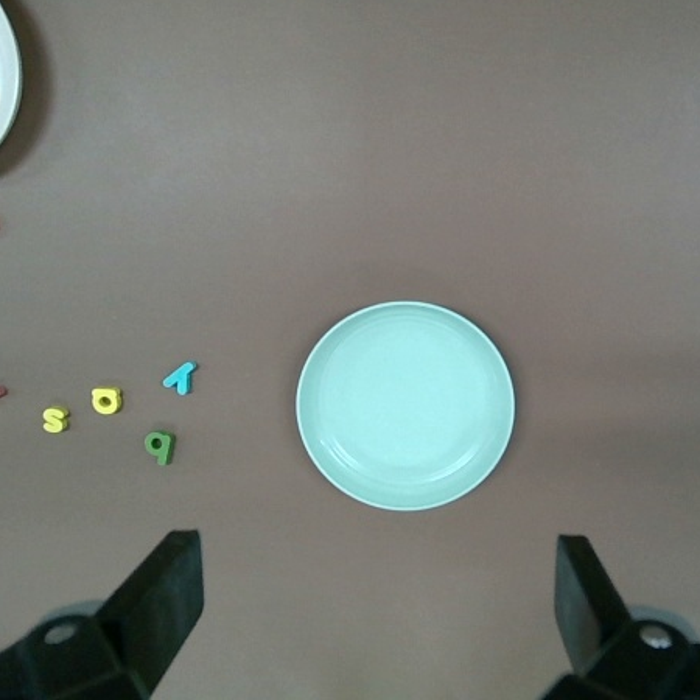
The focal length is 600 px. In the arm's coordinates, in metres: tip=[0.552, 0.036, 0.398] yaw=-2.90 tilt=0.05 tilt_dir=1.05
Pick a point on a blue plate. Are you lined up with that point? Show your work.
Blue plate: at (405, 400)
Where the gripper would land: (421, 330)
Error right in the picture: about -0.016 m
Error up in the picture: about -0.067 m
Picture right, in the arm's axes = (cos(yaw), sin(yaw)) = (cos(-2.90), sin(-2.90)) = (-0.971, -0.239)
Picture up, in the arm's axes = (-sin(yaw), cos(yaw)) = (0.239, -0.971)
Move = error right * picture right + error up * picture up = -0.016 * (-0.971, -0.239) + (-0.067) * (0.239, -0.971) = (0.000, 0.069) m
New position = tip + move = (0.552, 0.036) + (0.000, 0.069) = (0.552, 0.105) m
Distance to move = sqrt(0.000^2 + 0.069^2) = 0.069 m
Lined up (within 0.02 m)? 0.069 >= 0.02, so no
